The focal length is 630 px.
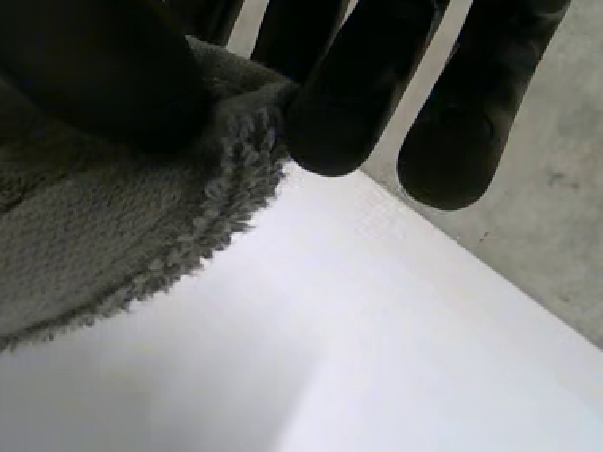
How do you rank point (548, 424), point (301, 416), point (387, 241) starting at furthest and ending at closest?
point (387, 241), point (548, 424), point (301, 416)

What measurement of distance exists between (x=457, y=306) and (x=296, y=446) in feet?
0.907

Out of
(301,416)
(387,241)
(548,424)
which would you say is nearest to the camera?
(301,416)

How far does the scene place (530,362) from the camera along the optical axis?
0.477 metres

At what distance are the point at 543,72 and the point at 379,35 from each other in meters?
0.520

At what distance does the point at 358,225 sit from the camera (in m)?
0.524

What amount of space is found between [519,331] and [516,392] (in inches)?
4.74

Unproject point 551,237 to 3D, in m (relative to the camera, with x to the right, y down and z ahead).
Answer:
(0.239, 0.011, 0.624)

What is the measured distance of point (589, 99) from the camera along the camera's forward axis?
0.584 meters

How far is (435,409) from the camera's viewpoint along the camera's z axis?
328 mm

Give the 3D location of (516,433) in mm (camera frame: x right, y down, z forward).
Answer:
(119, 115, 362)

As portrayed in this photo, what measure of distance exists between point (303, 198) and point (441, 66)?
0.694 feet

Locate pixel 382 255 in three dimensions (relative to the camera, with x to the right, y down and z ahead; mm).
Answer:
(62, 22, 493)

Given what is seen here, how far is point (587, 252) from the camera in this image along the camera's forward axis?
61.9 centimetres

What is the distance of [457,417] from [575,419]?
0.146 m

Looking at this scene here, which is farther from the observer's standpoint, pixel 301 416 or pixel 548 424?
pixel 548 424

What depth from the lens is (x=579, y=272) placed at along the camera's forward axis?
2.054 feet

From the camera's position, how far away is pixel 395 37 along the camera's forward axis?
4.81 inches

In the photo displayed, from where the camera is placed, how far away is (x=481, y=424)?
1.132 feet

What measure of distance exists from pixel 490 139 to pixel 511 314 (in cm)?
47.4

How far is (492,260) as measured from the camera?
0.644 meters

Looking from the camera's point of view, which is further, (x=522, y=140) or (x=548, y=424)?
(x=522, y=140)

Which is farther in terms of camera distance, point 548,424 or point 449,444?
point 548,424
